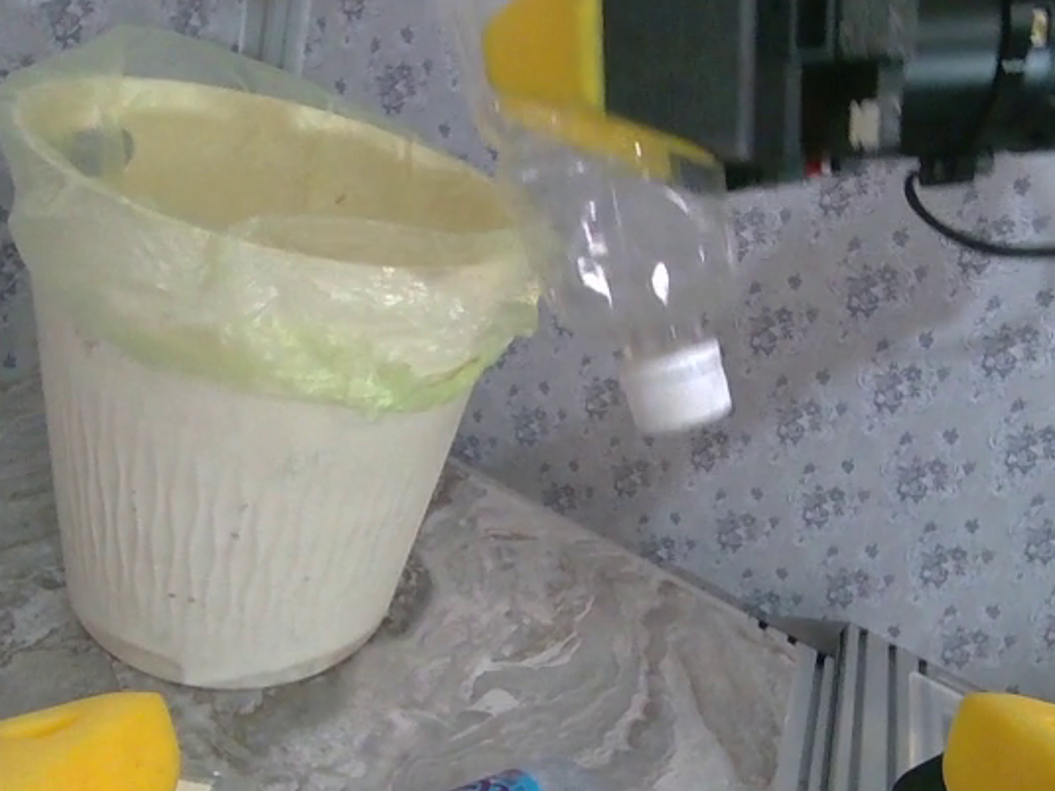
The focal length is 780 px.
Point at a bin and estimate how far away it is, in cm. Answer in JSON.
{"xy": [223, 525], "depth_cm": 39.4}
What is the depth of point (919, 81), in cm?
19.6
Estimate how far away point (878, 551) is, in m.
0.712
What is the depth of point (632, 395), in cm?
22.6
